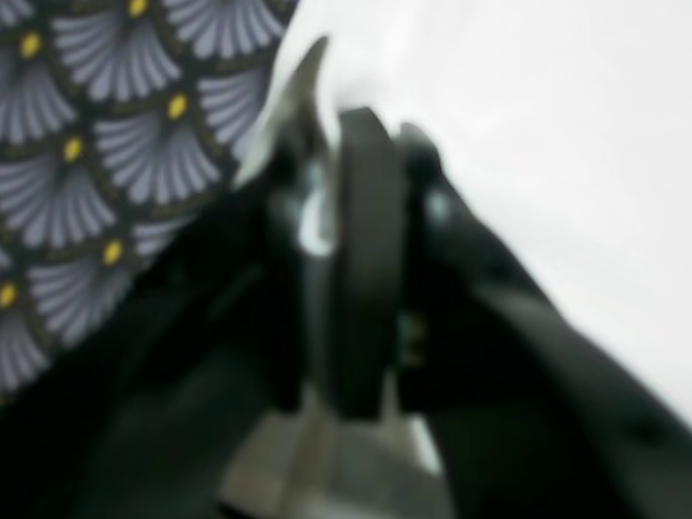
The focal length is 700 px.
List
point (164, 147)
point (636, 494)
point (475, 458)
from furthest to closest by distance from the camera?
1. point (164, 147)
2. point (475, 458)
3. point (636, 494)

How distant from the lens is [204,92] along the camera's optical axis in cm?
17.0

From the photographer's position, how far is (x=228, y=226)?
9.0 centimetres

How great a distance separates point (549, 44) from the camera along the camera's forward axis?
17.3 centimetres

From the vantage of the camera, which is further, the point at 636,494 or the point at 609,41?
the point at 609,41

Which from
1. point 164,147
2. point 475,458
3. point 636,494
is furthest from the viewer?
point 164,147

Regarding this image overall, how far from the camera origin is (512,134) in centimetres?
17.4

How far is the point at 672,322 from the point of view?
0.176 meters

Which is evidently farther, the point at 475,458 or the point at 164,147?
the point at 164,147

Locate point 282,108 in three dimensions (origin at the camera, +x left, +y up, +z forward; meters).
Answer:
(0.016, 0.038, 0.171)

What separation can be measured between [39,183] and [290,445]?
0.294 ft

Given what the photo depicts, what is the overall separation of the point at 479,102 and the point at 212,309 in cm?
11.6

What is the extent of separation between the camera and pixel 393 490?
17.4 cm

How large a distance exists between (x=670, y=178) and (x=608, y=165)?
1.6 centimetres

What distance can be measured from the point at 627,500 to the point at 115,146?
147 millimetres

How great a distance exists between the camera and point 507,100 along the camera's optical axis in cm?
17.4

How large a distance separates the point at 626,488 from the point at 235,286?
4.6 cm

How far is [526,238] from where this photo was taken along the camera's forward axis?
0.573 ft

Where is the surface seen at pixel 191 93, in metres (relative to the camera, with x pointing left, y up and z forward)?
(0.039, 0.041, 0.170)

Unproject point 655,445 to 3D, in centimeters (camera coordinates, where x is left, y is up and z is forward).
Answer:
(-2.7, -1.6, 6.2)

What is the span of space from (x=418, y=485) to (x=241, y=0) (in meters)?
0.127

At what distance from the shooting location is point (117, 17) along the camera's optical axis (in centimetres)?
16.9
